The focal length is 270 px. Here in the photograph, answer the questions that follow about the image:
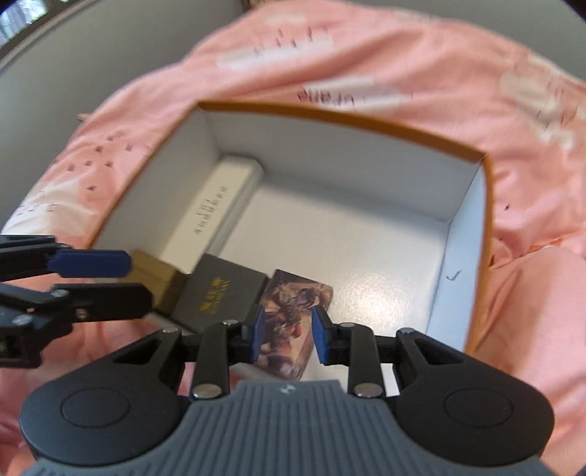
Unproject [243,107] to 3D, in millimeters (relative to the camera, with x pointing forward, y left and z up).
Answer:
(263, 48, 147)

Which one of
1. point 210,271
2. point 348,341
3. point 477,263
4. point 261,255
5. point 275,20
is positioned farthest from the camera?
point 275,20

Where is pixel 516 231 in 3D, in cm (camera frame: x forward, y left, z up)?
(24.2, -27.1, 1.7)

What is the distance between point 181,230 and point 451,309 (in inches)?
11.28

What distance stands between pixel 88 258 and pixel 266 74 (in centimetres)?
37.2

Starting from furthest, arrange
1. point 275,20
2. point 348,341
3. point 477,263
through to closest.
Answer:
point 275,20 → point 477,263 → point 348,341

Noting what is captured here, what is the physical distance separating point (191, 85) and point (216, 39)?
340mm

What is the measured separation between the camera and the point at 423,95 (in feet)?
1.004

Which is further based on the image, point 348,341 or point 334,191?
point 334,191

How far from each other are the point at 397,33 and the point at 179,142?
15.40 inches

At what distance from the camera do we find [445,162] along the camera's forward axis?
221 mm

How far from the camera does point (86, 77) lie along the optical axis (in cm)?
84.7

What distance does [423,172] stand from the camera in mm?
246

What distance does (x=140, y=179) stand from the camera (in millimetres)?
227

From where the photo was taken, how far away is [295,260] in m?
0.290

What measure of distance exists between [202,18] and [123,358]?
1981mm

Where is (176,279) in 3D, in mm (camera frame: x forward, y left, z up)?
(231, 101, -31)

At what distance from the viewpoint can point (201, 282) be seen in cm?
24.3

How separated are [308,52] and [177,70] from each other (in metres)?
0.264

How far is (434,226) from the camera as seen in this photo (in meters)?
0.281

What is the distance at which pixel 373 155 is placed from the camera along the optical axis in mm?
257

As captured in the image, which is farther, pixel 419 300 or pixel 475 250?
pixel 419 300

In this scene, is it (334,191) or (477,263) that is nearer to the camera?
(477,263)
